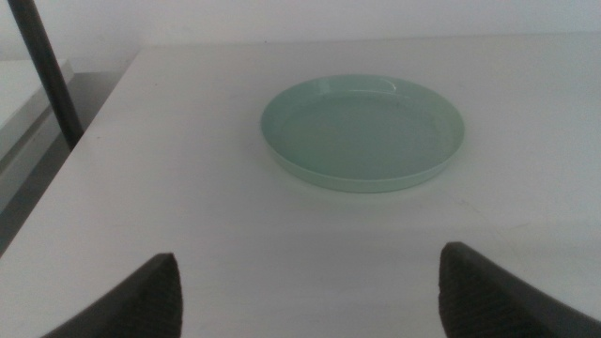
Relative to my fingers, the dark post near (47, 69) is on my left.
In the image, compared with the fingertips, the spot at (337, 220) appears higher.
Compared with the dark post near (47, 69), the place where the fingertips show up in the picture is lower.
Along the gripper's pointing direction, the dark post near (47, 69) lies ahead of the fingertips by 286 millimetres.
